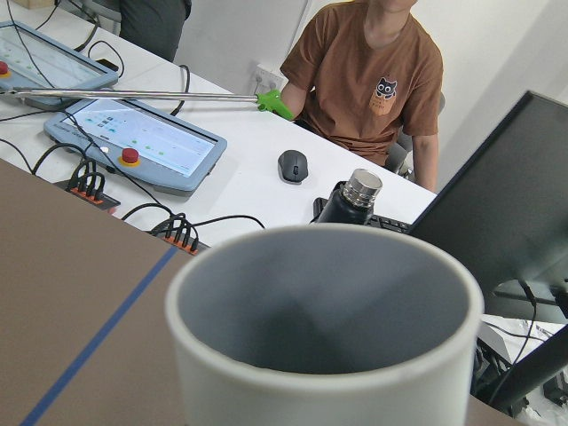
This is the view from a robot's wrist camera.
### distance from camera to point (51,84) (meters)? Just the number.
0.832

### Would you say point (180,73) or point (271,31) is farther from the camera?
point (271,31)

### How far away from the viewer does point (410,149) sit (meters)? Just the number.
1.596

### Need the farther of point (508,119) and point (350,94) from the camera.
point (350,94)

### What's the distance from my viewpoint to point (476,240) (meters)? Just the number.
0.498

